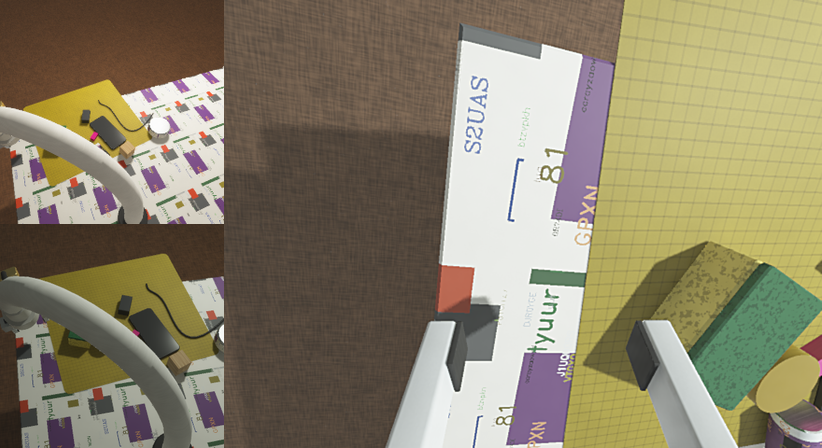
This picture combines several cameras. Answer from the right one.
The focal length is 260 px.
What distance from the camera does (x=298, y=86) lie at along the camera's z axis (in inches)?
25.46

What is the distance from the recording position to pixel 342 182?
72.4 centimetres

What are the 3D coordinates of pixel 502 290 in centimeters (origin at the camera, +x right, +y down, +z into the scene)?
(-1.3, 4.0, 15.8)

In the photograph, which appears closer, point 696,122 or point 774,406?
point 696,122

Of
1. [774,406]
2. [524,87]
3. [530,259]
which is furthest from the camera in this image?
[774,406]

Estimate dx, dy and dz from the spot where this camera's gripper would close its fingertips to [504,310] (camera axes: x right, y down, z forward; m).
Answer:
(-0.022, 0.009, 0.058)

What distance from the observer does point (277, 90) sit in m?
0.642

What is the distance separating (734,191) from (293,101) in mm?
906

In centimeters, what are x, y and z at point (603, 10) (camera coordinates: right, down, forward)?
(21.9, -57.9, 70.9)

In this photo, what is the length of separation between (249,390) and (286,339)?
0.237 meters

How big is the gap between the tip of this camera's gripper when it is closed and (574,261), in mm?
64

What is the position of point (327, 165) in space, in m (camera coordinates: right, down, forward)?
(-0.526, -0.160, 0.706)

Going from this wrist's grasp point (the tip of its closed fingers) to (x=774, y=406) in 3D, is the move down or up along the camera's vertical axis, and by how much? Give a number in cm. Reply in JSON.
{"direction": "down", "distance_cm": 8.0}

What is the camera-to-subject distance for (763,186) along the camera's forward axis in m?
0.167

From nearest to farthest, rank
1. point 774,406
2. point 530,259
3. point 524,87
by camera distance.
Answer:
point 524,87 → point 530,259 → point 774,406

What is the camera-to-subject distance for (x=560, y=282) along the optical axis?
0.164m

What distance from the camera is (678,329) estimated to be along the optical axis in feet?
0.526

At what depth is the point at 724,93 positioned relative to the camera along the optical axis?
0.145 metres

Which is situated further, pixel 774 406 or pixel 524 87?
pixel 774 406

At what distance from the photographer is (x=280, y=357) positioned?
0.841 m

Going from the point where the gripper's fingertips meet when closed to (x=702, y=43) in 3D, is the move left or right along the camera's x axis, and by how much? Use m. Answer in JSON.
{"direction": "right", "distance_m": 0.083}

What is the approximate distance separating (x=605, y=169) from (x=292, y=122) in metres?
0.851

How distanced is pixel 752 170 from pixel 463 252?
184 millimetres

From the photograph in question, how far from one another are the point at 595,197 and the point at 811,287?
0.646ft

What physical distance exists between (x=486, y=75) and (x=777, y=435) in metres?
0.356

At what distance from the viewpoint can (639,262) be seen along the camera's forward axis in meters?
0.168
